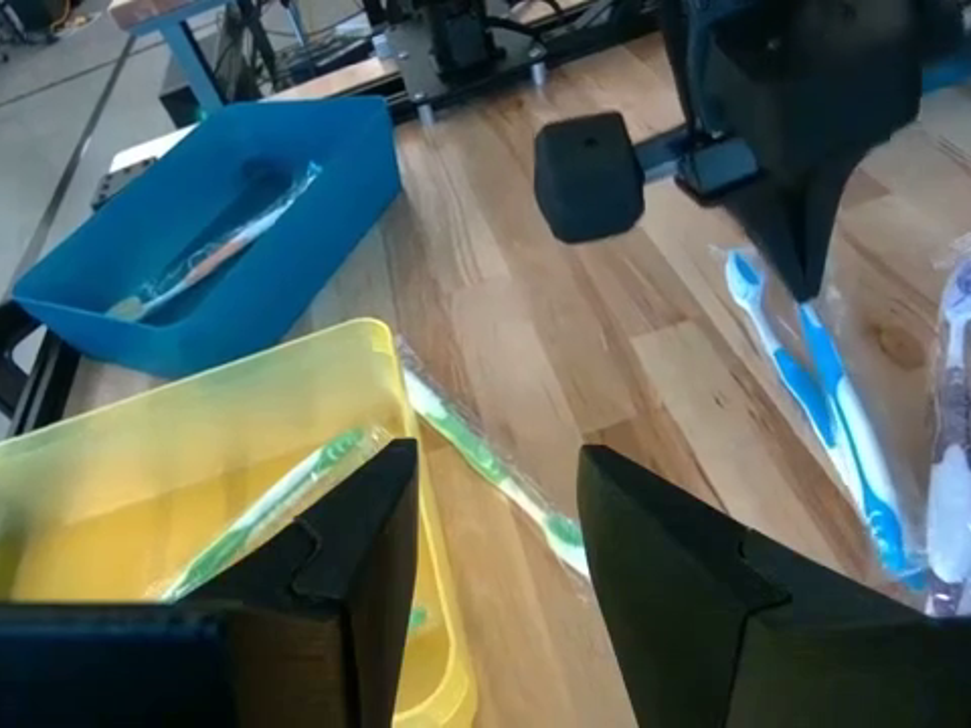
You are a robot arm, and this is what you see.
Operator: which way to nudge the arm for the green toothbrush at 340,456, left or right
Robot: Left.
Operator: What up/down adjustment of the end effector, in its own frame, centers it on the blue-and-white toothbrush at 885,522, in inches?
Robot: Down: 3.2 inches.
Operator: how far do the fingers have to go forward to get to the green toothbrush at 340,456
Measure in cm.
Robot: 20.9 centimetres.
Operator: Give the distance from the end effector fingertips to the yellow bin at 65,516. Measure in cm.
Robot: 35.0 centimetres.
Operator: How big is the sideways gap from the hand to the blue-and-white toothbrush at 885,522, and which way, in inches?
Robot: Right: 6.1 inches.
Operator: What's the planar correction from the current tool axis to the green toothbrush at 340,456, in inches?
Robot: Left: 2.5 inches, down: 4.1 inches.
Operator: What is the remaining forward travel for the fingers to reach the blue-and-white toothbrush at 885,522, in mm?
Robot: 111 millimetres.
